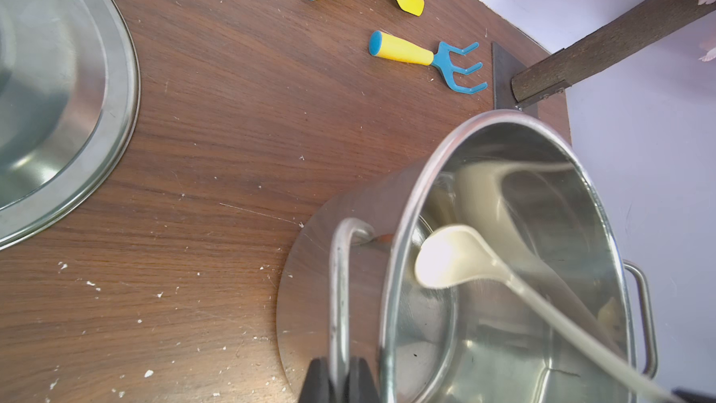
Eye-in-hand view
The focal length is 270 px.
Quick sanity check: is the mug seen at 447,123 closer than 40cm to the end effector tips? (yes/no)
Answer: No mug visible.
